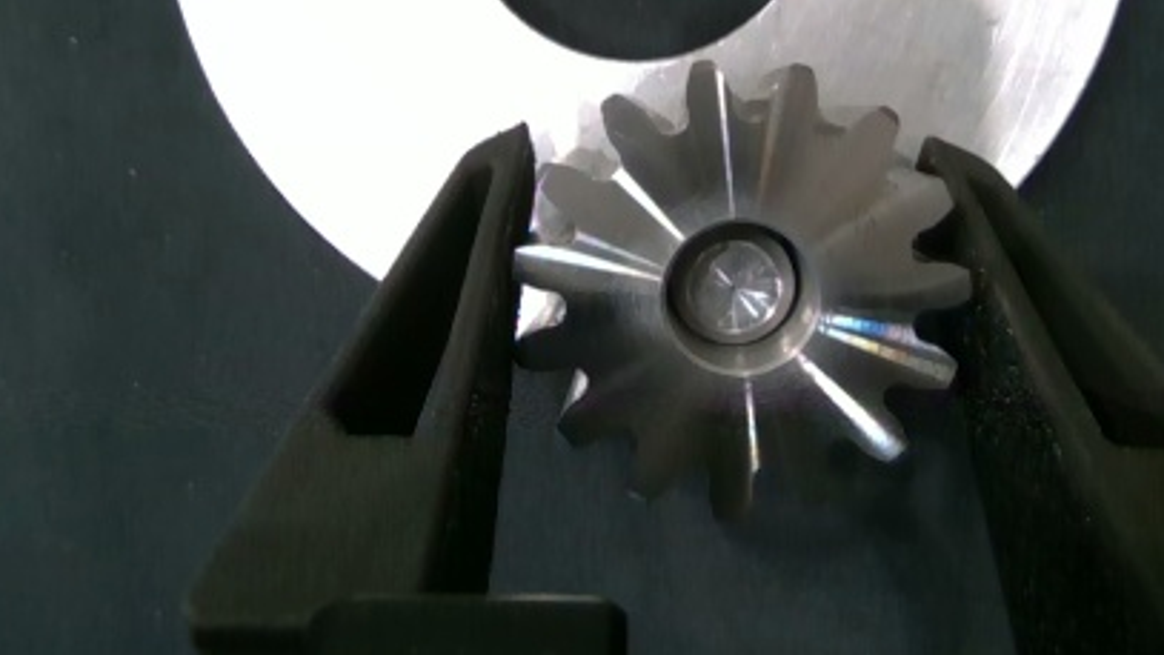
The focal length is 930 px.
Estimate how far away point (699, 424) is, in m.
0.099
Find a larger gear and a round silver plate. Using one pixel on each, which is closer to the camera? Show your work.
Larger gear: pixel (739, 276), depth ≈ 10.1 cm
Round silver plate: pixel (942, 7), depth ≈ 13.3 cm
Compare the depths: 10.1 < 13.3
Closer to the camera: larger gear
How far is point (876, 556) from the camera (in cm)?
14.6
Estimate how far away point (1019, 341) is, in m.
0.089
